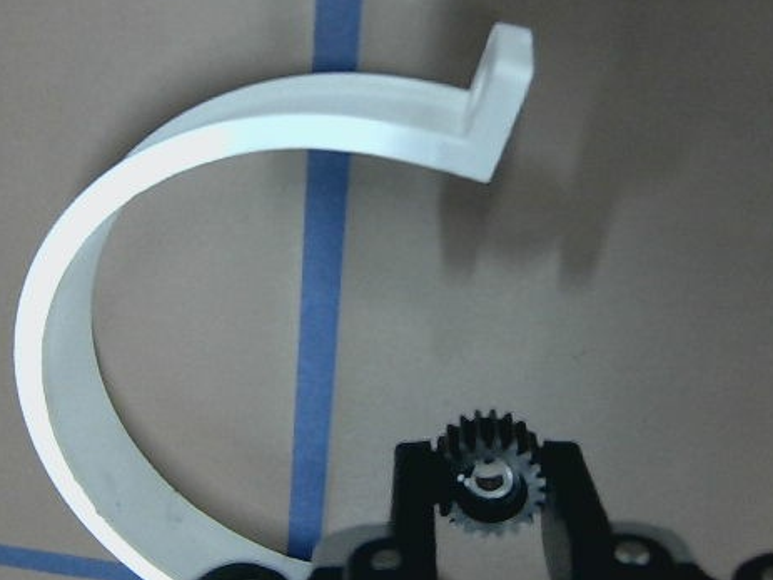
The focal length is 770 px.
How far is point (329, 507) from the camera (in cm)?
23.1
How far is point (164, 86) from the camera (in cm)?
17.6
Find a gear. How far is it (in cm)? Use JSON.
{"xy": [498, 483], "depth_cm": 14.2}
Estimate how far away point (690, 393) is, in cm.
20.4
